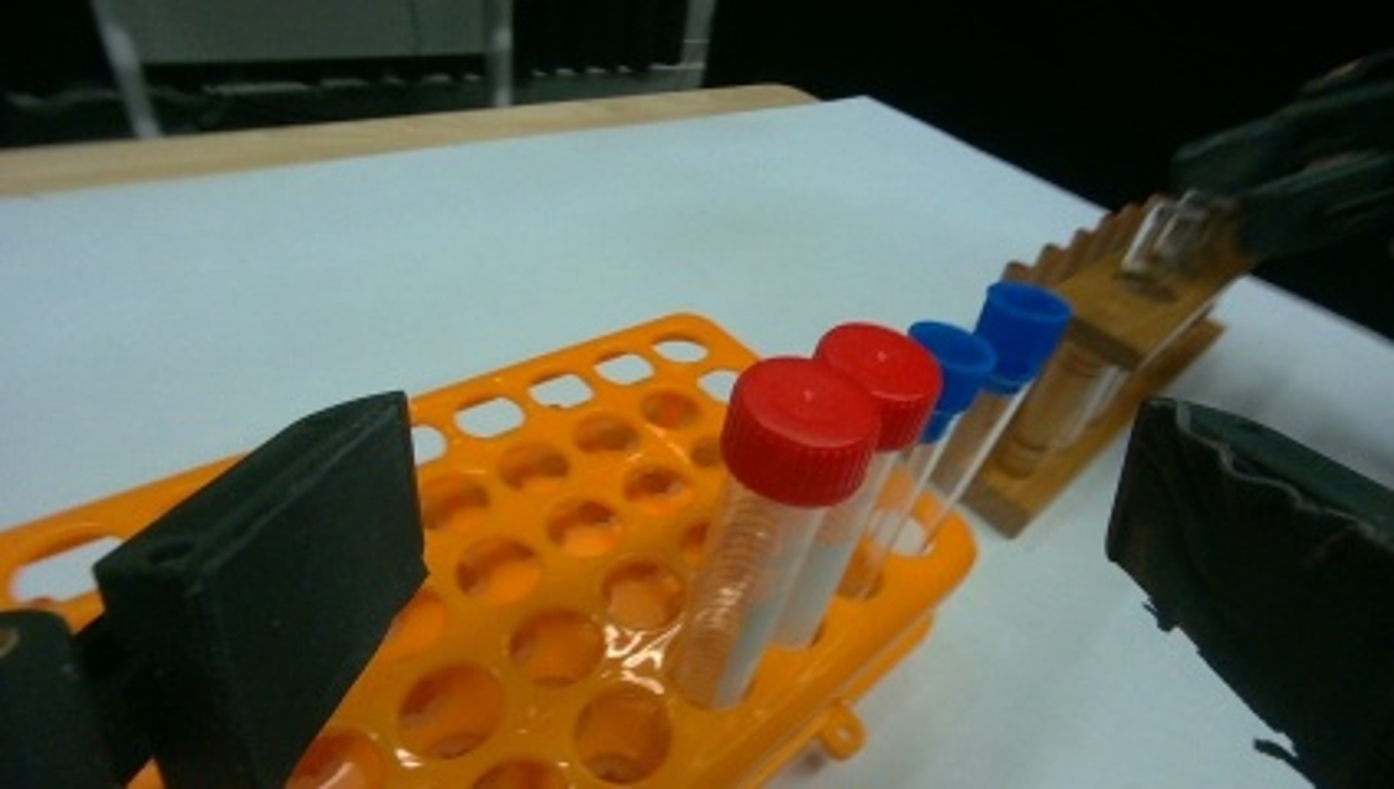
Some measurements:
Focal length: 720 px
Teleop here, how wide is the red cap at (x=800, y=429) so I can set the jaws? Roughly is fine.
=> 2 cm
